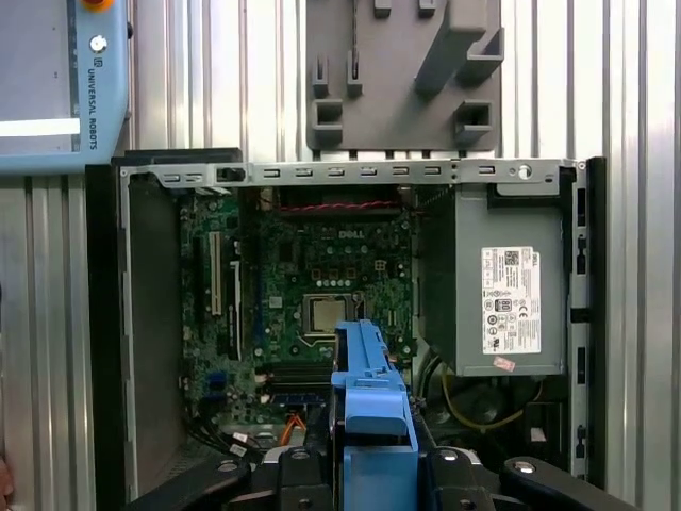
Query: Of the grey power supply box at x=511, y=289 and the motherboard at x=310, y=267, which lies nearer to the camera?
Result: The grey power supply box.
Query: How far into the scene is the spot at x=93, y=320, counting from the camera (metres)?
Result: 0.290 metres.
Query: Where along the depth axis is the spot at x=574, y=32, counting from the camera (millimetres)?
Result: 455 millimetres.
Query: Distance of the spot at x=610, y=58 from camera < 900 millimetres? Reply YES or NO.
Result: YES.
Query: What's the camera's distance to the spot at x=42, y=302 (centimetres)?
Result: 46.4 centimetres.
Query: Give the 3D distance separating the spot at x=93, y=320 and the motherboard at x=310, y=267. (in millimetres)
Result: 212 millimetres.
